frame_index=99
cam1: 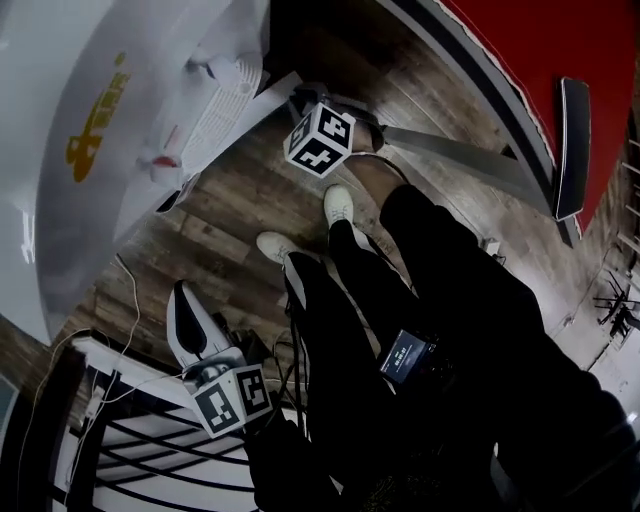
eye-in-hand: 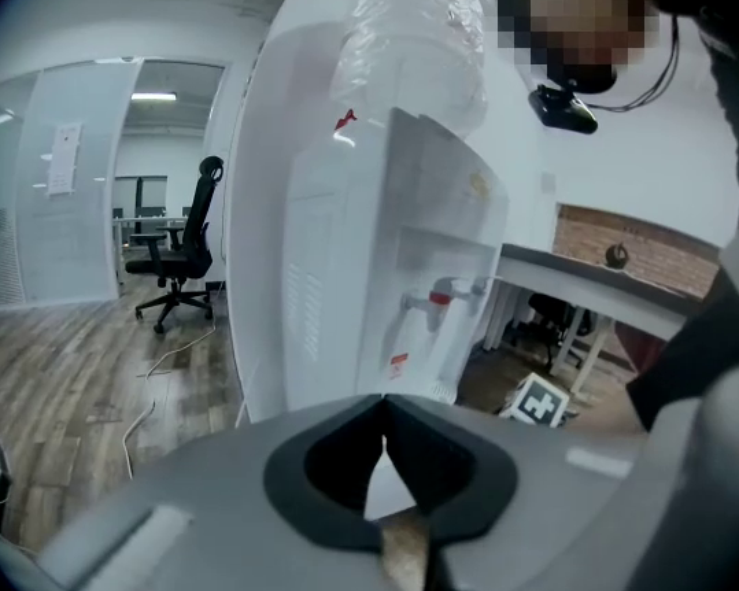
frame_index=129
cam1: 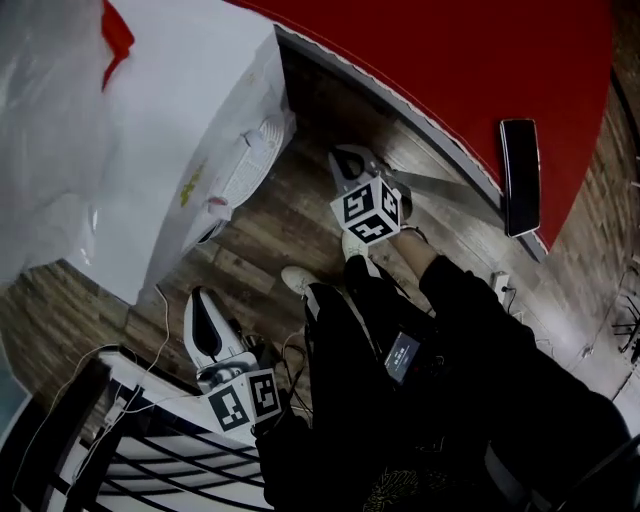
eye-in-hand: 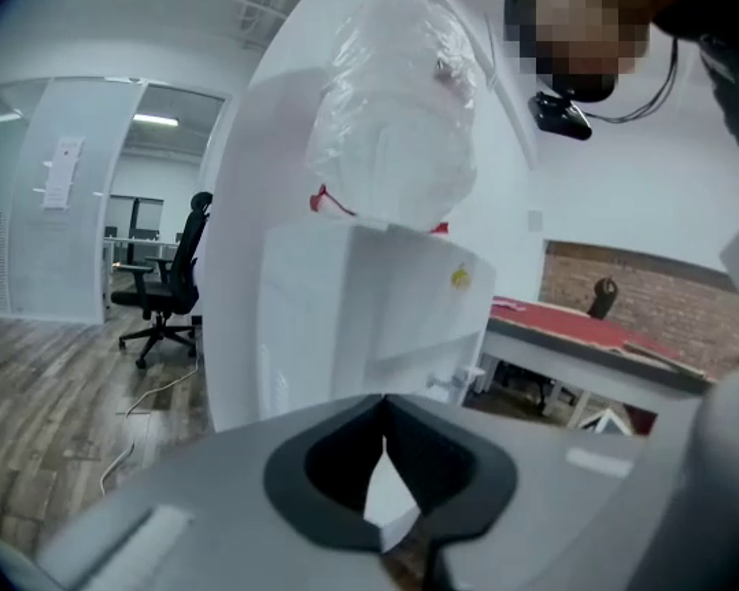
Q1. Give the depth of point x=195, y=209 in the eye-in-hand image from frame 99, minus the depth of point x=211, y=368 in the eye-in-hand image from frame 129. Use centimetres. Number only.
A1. 78.5

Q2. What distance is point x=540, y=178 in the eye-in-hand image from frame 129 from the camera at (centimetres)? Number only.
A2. 157.1

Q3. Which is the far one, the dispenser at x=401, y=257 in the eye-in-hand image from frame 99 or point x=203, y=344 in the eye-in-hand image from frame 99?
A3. point x=203, y=344 in the eye-in-hand image from frame 99

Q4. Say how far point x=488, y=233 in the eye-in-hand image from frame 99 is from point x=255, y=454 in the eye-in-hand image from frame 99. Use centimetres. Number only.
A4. 32.3

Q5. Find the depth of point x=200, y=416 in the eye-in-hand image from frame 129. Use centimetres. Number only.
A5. 74.7

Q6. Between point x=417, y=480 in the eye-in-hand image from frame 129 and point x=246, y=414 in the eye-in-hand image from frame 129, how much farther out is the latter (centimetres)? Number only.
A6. 28.3

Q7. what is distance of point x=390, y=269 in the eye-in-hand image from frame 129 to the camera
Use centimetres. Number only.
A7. 13.6

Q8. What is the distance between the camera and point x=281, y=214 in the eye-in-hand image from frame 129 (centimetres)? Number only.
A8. 35.0

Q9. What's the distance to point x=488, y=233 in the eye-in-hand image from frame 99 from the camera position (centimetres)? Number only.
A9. 26.1

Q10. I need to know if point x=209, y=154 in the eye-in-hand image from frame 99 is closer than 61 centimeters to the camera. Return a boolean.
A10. false

